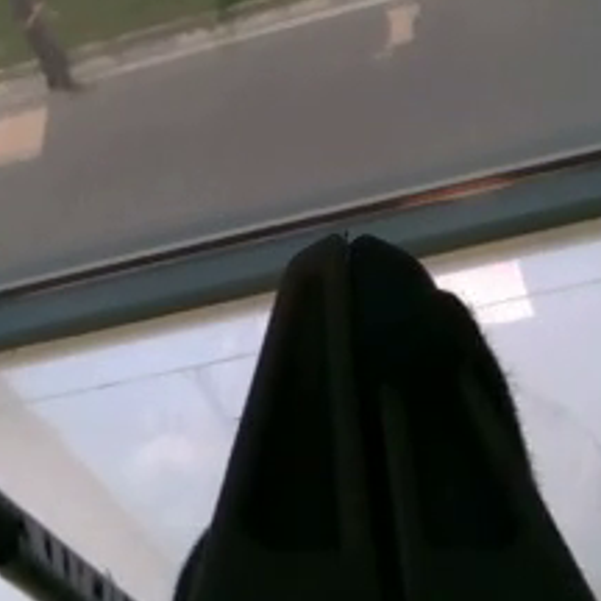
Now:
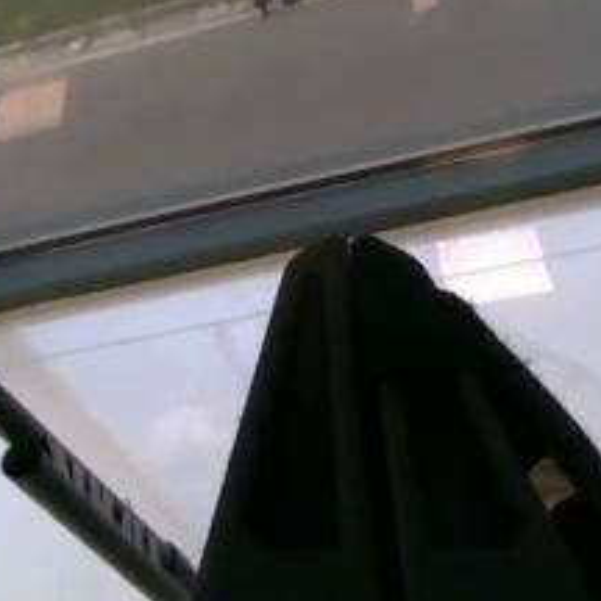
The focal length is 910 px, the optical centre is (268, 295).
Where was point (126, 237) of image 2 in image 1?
[105, 277]
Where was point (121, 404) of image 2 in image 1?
[101, 447]
